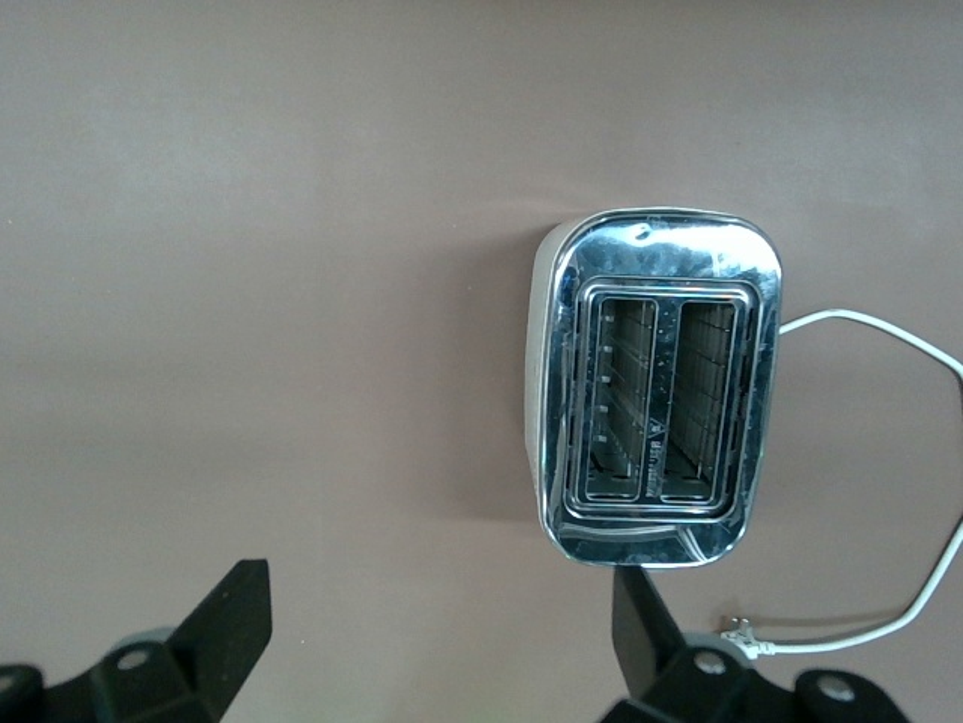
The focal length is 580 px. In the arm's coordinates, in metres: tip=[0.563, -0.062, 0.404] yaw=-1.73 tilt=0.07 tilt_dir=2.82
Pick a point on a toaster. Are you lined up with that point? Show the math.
Toaster: pixel (655, 384)
Where the gripper would land: (474, 349)
Error right in the image ≈ 0.124 m
Error up in the image ≈ 0.002 m
Image right, in the arm's axes = (cos(yaw), sin(yaw)) = (cos(-1.73), sin(-1.73)) = (-0.159, -0.987)
Image up, in the arm's axes = (-sin(yaw), cos(yaw)) = (0.987, -0.159)
Move = error right × image right + error up × image up = 0.124 × (-0.159, -0.987) + 0.002 × (0.987, -0.159) = (-0.018, -0.123) m
Goal = tip + move = (0.563, -0.062) + (-0.018, -0.123) = (0.545, -0.185) m
Length of the move = √((-0.018)² + (-0.123)²) = 0.124 m
Lined up (within 0.02 m)? 0.124 ≥ 0.02, so no
